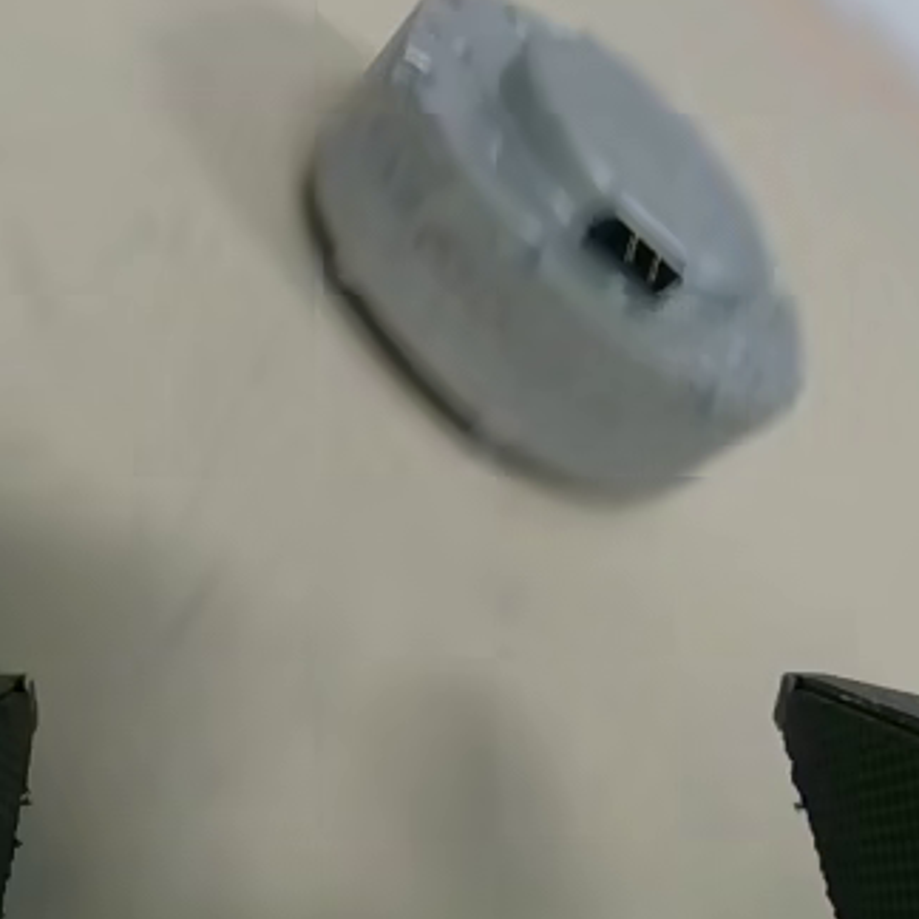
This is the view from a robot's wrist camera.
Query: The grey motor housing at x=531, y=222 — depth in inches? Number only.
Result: 6.3
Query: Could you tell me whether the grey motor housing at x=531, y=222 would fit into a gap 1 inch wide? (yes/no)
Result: No.
